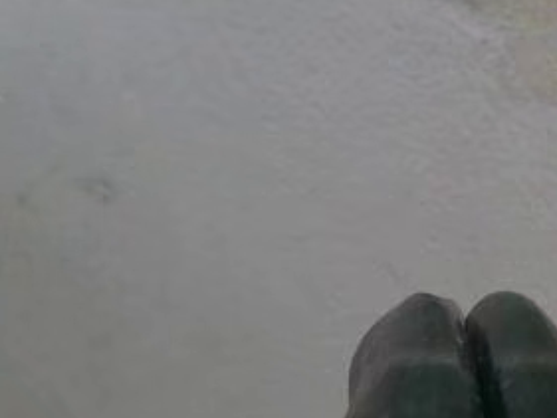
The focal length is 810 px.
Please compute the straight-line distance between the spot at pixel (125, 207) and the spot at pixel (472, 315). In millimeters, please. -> 411 mm
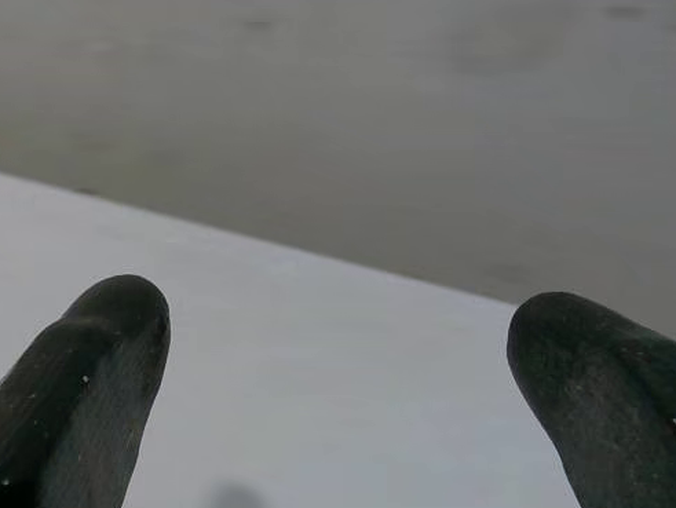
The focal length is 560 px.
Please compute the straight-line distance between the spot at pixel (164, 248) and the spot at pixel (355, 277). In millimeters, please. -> 112 mm
